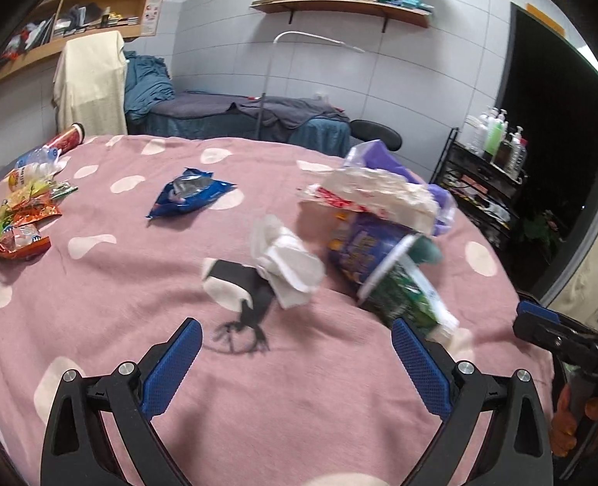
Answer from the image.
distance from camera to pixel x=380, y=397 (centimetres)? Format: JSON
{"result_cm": 12.3}
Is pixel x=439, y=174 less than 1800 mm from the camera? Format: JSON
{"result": true}
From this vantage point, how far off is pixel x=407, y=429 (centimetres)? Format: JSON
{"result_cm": 10.3}
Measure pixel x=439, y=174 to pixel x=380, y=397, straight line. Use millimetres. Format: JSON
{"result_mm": 869}
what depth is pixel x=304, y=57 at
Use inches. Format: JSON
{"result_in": 50.7}
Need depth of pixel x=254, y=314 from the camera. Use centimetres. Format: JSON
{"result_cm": 15.4}
